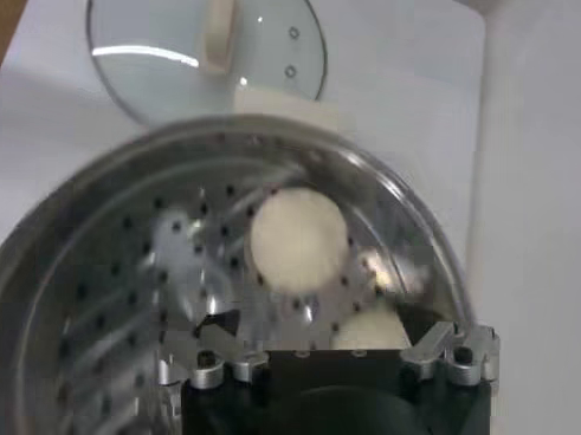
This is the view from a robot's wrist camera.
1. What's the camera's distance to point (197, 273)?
0.288 m
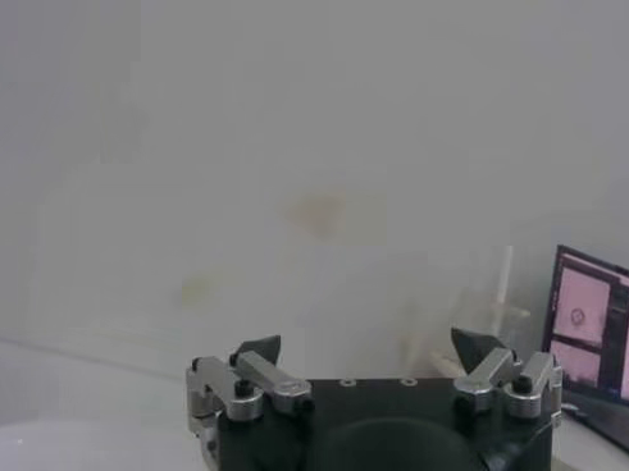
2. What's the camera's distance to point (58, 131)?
0.655 m
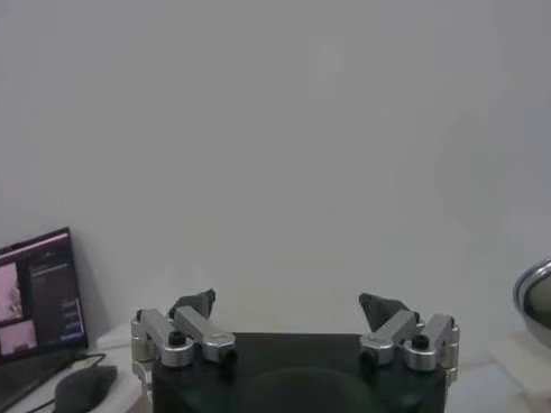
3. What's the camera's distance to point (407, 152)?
0.627 m
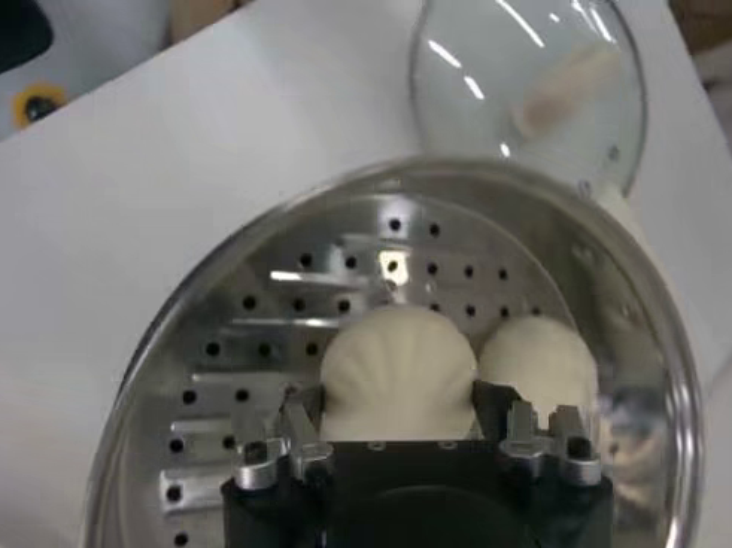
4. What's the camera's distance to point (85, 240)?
0.351 m
